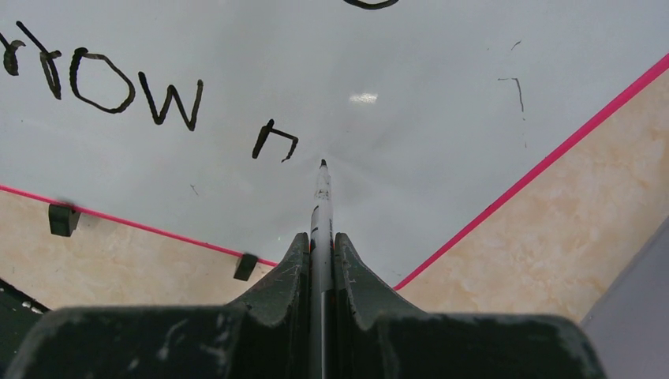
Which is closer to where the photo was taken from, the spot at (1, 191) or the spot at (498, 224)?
spot at (1, 191)
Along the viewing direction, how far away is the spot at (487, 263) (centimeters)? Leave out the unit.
36.9
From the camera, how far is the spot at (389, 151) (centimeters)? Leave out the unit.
18.8
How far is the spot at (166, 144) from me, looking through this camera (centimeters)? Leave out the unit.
20.4
